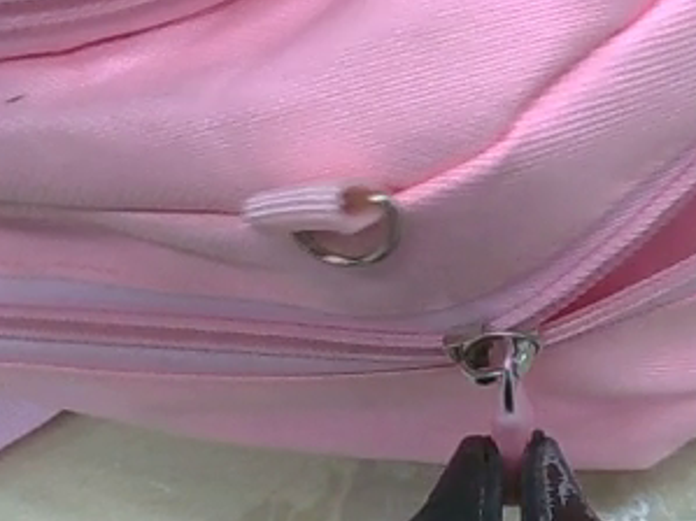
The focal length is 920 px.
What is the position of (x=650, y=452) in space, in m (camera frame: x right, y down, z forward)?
(0.058, 0.037, 0.167)

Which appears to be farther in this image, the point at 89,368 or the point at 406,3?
the point at 89,368

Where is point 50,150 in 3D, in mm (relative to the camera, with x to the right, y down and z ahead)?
(-33, -12, 115)

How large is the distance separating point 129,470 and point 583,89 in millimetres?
161

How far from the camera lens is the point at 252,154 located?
10.6cm

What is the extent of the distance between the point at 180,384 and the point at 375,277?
0.163ft

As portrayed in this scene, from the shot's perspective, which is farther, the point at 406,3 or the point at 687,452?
the point at 687,452

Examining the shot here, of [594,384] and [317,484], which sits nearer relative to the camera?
[594,384]

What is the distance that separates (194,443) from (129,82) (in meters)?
0.127

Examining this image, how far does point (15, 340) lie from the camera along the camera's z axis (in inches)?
5.83

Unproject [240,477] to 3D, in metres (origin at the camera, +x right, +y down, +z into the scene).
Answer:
(-0.024, 0.050, 0.215)

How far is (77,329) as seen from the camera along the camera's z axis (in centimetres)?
14.5

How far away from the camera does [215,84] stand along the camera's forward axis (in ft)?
0.351

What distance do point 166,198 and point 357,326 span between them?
0.106 ft

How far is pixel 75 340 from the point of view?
147 mm

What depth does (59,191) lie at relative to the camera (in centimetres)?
11.9

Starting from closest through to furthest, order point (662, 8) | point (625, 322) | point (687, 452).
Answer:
1. point (662, 8)
2. point (625, 322)
3. point (687, 452)

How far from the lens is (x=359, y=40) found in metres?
0.102

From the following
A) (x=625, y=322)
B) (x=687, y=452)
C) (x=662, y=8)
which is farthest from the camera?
(x=687, y=452)

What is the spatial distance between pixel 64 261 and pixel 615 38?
81 millimetres

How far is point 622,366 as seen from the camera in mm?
141

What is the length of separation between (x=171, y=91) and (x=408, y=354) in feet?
0.157

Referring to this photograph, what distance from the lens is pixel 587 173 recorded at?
10.4 centimetres
